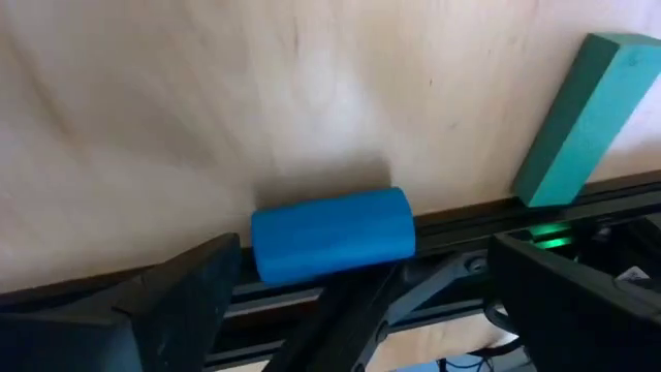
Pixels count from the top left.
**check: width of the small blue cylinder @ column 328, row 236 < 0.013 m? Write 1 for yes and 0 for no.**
0

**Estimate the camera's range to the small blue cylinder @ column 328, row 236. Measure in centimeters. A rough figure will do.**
The small blue cylinder @ column 328, row 236 sits about 12 cm away.

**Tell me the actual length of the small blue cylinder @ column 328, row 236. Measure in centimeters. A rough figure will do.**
close to 6 cm

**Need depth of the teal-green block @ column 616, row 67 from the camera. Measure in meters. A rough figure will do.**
About 0.11 m from the camera.

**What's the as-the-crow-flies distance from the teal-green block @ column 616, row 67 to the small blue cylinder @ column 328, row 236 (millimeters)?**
approx 114 mm

